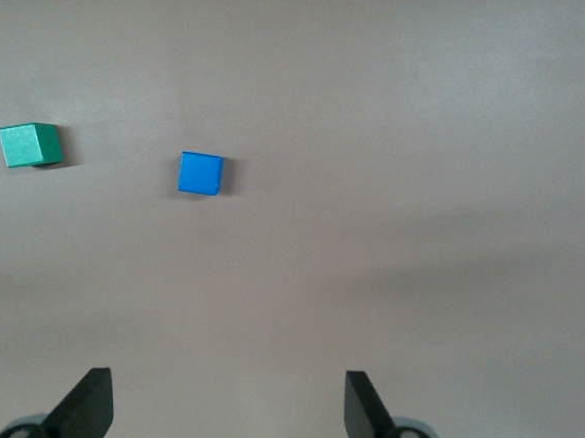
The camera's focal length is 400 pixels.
Q: how do i move the hand so it points straight at the blue block seen at 200,170, left/right and up/down
Give it in meters. Positive means right and down.
A: -0.059, -0.102
Q: Suppose you drive the end effector forward by 0.5 m. Would you still come up short of the blue block seen at 200,170?
A: no
